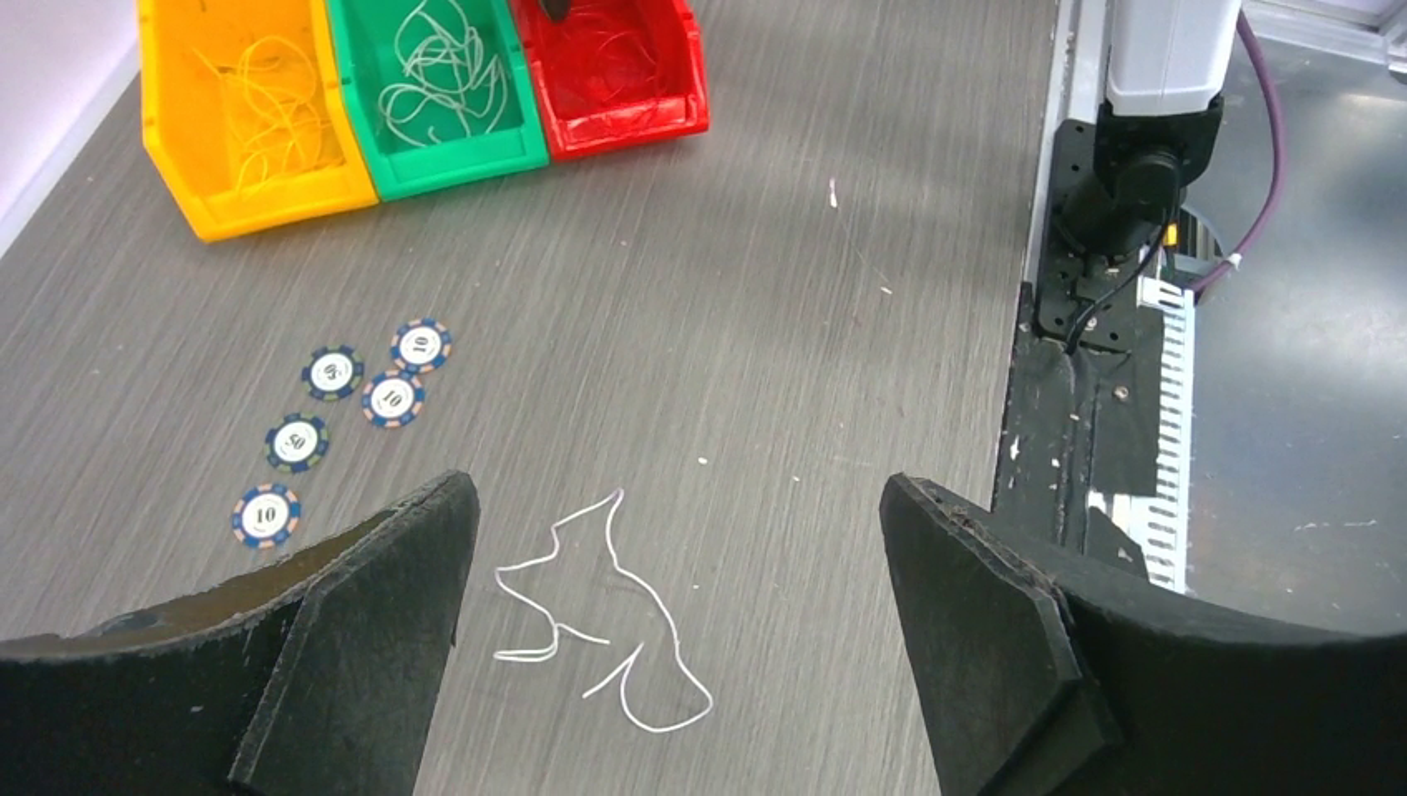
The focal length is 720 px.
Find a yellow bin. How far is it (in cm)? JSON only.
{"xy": [246, 131], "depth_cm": 54.2}
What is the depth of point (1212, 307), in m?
0.530
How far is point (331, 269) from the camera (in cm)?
50.7
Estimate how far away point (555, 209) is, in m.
0.533
